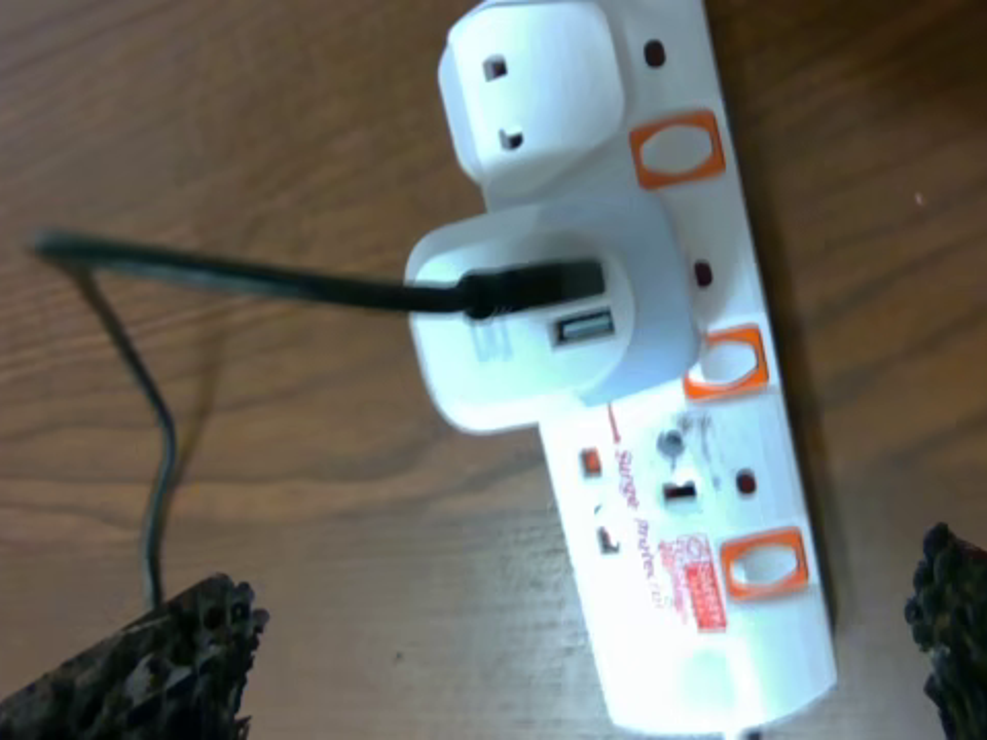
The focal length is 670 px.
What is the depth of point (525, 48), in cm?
16.6
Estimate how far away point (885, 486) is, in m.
0.184
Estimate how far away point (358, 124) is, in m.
0.219
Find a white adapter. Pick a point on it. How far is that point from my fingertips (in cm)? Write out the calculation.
Where the fingertips would meet: pixel (553, 612), depth ≈ 9.5 cm
White adapter: pixel (527, 366), depth ≈ 14.9 cm
Forward = object depth - fingertip depth = 14.9 - 9.5 = 5.4 cm
Right of the fingertips ≈ -0.6 cm
Down from the fingertips ≈ -3.5 cm
Straight-line distance = sqrt(forward^2 + right^2 + down^2) = sqrt(5.4^2 + (-0.6)^2 + (-3.5)^2) = 6.5 cm
